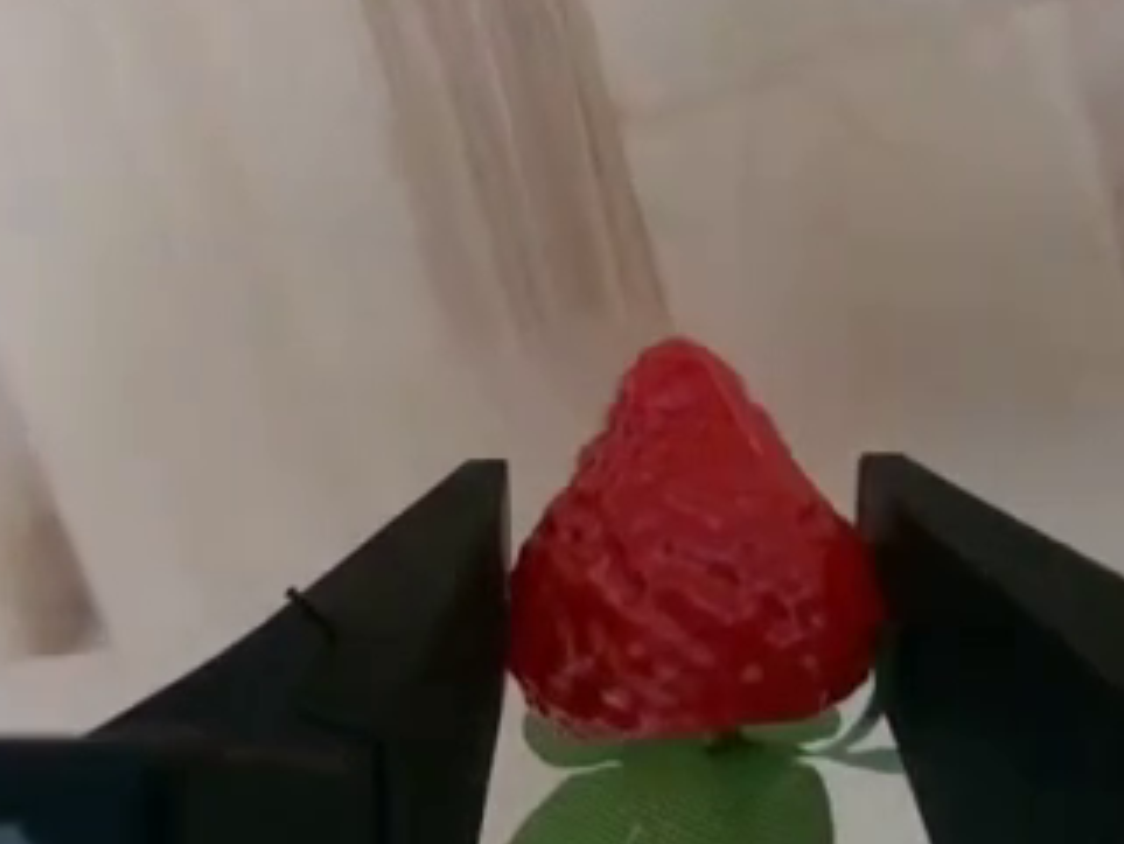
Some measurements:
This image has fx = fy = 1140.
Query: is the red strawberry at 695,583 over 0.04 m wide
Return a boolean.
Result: false
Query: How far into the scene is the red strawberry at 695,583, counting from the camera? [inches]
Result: 3.5
